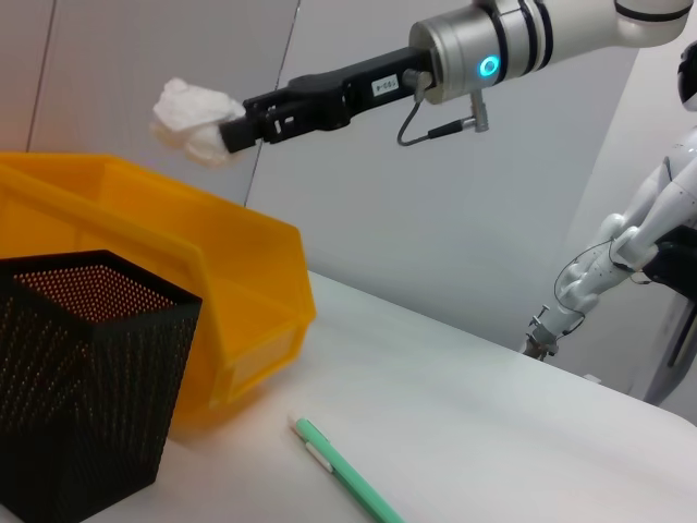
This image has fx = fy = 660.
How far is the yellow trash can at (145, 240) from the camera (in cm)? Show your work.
Physical size ~ 23.5 cm
Opposite edges: (62, 153), (272, 373)
Size in pixels = sqrt((272 - 62)**2 + (373 - 153)**2) = 304 px
Distance from the camera = focal length * physical size / size in pixels = 660 * 23.5 / 304 = 51.0 cm
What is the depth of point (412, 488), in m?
0.441
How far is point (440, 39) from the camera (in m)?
0.463
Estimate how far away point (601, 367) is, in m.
2.614
